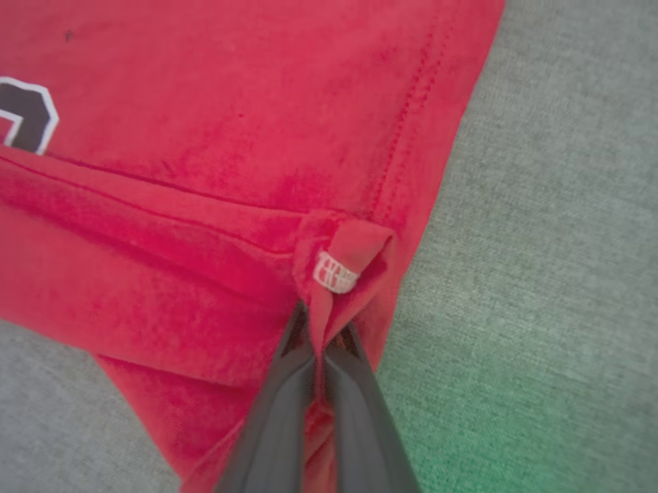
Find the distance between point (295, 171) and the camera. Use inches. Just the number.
4.2

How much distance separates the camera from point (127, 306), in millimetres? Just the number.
106

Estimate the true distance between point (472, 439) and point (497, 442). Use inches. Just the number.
0.3

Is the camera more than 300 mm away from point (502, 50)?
no

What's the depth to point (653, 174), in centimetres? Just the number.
10.4

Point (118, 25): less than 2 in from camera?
no

